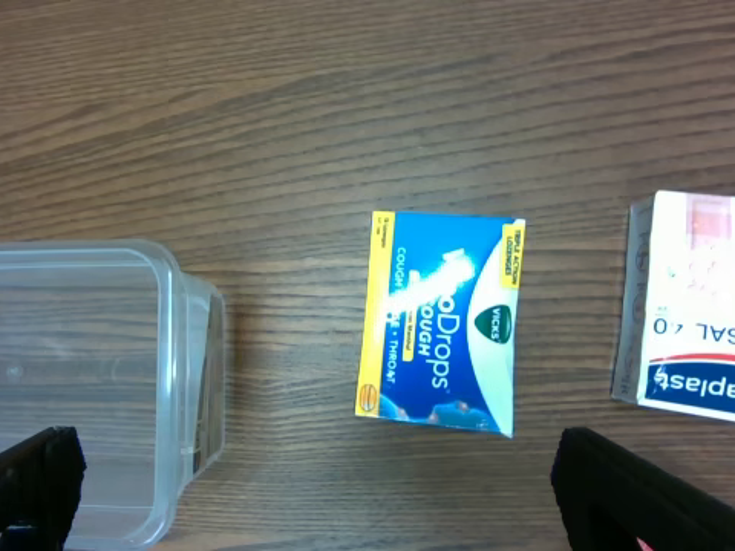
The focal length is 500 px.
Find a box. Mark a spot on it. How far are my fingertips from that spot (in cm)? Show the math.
Where the fingertips would meet: pixel (309, 455), depth ≈ 9.5 cm
Box: pixel (711, 346), depth ≈ 23.0 cm
Forward = object depth − fingertip depth = 23.0 − 9.5 = 13.5 cm
Right of the fingertips ≈ 18.8 cm
Down from the fingertips ≈ 0.0 cm
Distance = √(forward² + right² + down²) = √(13.5² + 18.8² + 0.0²) = 23.1 cm
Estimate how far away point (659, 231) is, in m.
0.244
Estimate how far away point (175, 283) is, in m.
0.223
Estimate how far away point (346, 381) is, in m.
0.297
